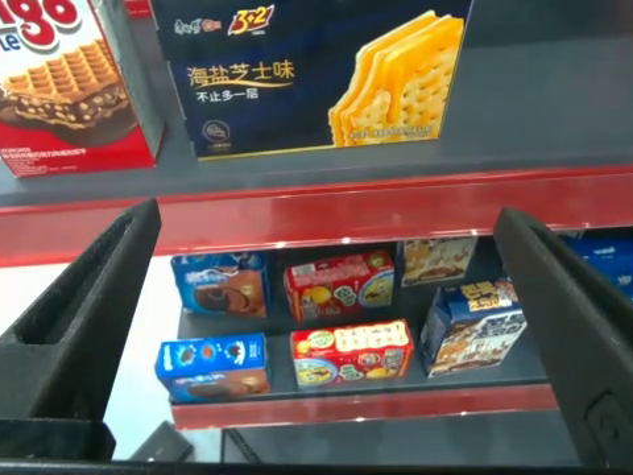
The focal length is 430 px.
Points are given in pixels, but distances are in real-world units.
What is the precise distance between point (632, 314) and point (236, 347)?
44.8 cm

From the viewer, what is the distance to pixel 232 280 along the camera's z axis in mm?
551

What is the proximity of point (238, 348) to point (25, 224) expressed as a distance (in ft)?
0.94

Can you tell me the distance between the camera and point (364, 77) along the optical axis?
23.1 centimetres

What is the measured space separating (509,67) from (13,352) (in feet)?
1.05

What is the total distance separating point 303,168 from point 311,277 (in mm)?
307

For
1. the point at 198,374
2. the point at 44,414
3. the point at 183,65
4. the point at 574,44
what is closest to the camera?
the point at 44,414

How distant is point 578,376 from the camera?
92 mm

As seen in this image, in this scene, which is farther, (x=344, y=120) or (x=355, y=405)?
(x=355, y=405)

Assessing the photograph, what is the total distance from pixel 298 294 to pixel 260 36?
37.9 centimetres

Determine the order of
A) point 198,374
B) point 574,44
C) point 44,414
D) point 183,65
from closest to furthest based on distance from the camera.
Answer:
1. point 44,414
2. point 183,65
3. point 574,44
4. point 198,374

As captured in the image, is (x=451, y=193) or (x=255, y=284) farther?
(x=255, y=284)

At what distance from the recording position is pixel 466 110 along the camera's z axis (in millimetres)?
278

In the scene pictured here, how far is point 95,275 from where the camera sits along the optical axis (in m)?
0.10

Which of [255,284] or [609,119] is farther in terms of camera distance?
[255,284]

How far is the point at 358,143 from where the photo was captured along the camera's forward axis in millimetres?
261

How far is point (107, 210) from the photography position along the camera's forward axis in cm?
25.8

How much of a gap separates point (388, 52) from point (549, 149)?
0.11m

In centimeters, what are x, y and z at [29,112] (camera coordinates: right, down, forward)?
(-15.9, -6.9, 23.2)

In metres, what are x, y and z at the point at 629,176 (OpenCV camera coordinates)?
(0.178, -0.035, 0.258)

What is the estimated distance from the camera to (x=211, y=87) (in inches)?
9.07

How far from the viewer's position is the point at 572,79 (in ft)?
0.97

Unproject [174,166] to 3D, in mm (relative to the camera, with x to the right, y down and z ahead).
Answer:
(-85, -42, 256)
